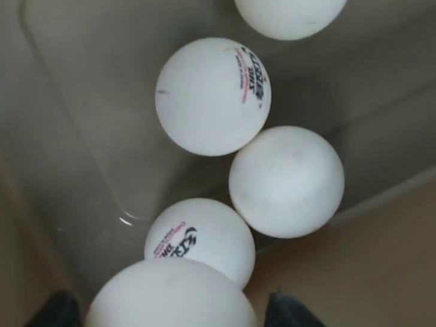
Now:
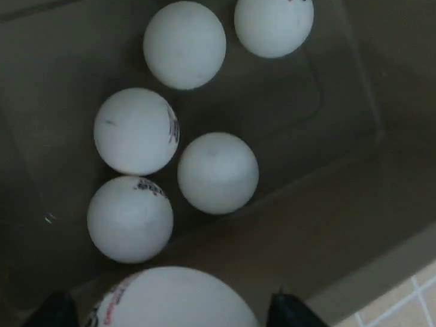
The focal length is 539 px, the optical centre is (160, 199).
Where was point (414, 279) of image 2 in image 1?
out of view
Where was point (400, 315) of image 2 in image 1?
out of view
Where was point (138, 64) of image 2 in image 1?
[230, 8]
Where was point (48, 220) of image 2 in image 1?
[122, 220]
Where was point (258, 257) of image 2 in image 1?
[394, 282]
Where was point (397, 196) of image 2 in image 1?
out of view
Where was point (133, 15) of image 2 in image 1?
out of view
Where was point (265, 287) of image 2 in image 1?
out of view
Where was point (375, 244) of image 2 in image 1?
out of view
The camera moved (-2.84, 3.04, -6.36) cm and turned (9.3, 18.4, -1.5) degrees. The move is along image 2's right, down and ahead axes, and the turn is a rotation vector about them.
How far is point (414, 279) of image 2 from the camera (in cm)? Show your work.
Match in image 1: out of view, so can't triangulate
Estimated depth ~ 34.0 cm
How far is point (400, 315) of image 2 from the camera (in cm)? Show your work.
Match in image 1: out of view, so can't triangulate
Estimated depth ~ 33.5 cm
